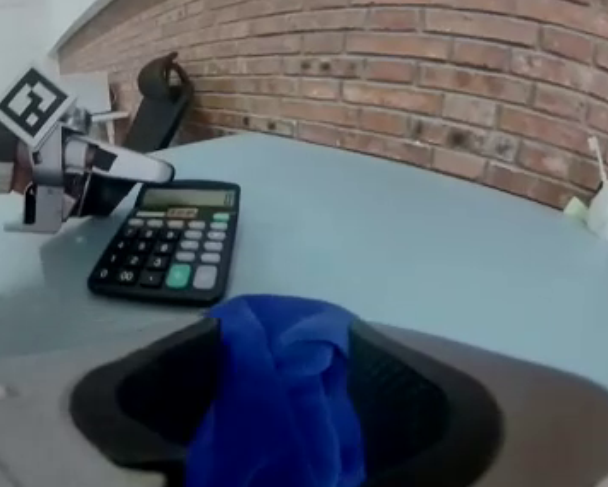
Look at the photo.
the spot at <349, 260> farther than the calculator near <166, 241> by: 5.4 centimetres.
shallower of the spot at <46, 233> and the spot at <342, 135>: The spot at <46, 233>.
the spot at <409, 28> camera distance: 42.3 centimetres.
